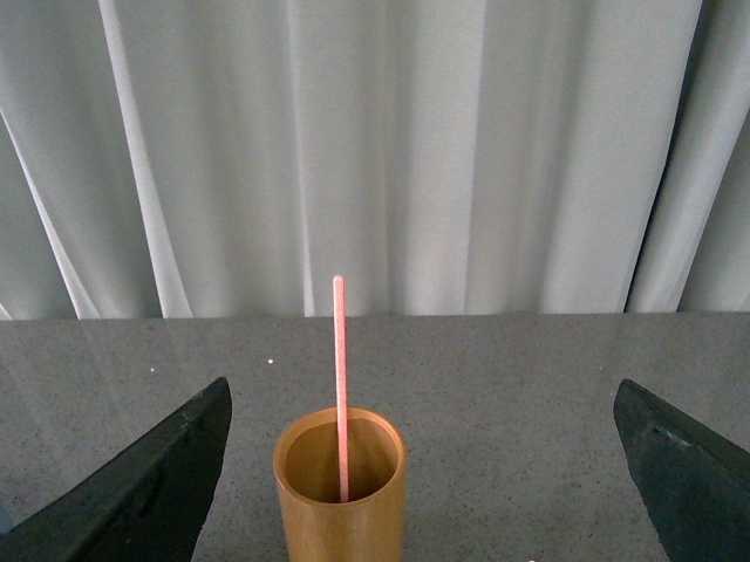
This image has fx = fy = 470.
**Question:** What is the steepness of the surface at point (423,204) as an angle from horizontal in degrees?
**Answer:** ~88 degrees

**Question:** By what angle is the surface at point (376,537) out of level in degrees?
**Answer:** ~87 degrees

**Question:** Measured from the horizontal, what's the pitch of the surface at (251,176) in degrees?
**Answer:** ~88 degrees

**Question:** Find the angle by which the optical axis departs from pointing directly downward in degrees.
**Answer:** ~61 degrees

